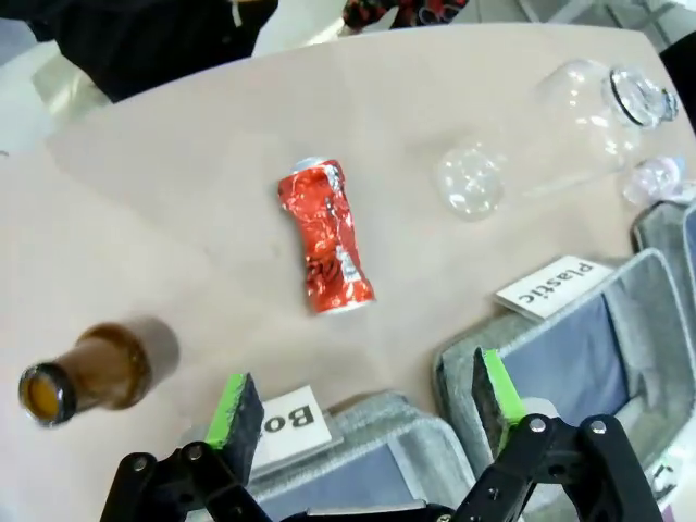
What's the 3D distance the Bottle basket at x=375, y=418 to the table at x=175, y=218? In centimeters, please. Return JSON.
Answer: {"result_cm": 23.7}
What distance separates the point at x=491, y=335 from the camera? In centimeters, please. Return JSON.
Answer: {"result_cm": 32.7}
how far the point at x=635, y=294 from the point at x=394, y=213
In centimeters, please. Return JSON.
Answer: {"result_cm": 31.6}
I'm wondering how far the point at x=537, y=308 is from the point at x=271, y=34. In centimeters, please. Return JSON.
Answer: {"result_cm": 133.3}
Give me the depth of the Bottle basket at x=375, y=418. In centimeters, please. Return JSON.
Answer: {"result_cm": 29.4}
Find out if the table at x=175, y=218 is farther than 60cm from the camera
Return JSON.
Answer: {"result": false}
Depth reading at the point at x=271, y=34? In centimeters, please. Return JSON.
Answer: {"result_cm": 122.9}
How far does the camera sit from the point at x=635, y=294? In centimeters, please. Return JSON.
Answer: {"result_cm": 38.8}
